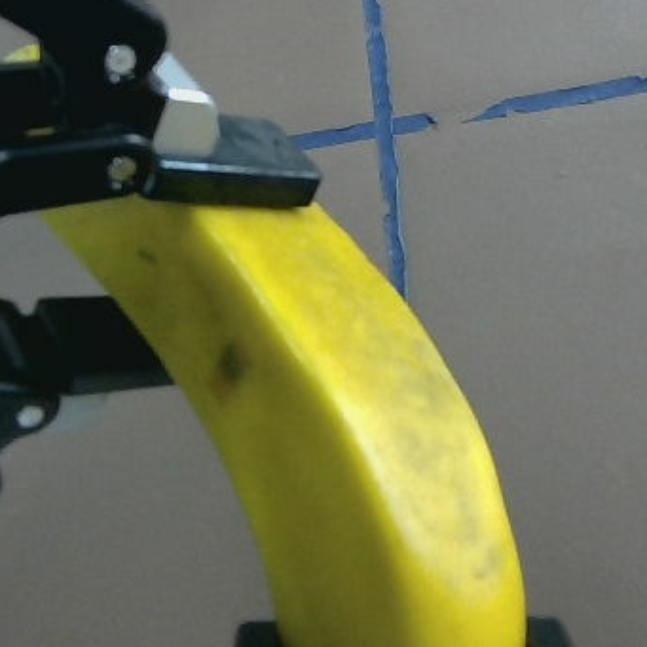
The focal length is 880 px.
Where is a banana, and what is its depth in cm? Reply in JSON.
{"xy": [340, 422], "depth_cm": 11.7}
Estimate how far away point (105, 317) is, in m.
0.155
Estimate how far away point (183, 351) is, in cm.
13.5
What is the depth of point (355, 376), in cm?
12.3
